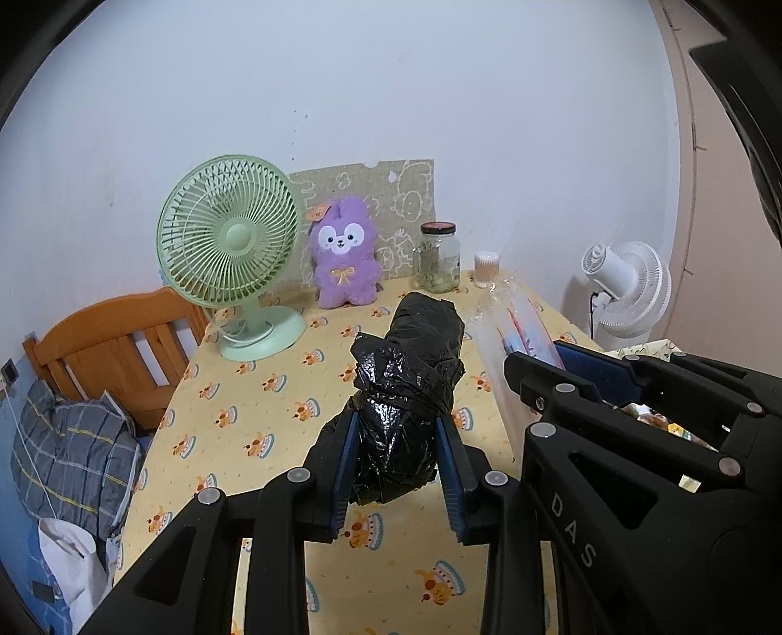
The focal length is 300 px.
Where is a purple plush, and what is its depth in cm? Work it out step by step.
Position in the image: (348, 272)
Edges: (312, 257), (374, 249)
Size in the image = √((374 - 312)² + (257 - 249)²) = 63 px
True size ≈ 12.3 cm
Distance from the camera = focal length × true size / size in the image = 300 × 12.3 / 63 = 58.6 cm
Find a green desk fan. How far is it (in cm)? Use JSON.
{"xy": [229, 221], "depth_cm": 31.8}
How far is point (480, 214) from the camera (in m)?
0.660
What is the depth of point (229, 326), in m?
0.506
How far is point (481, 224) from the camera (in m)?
0.674
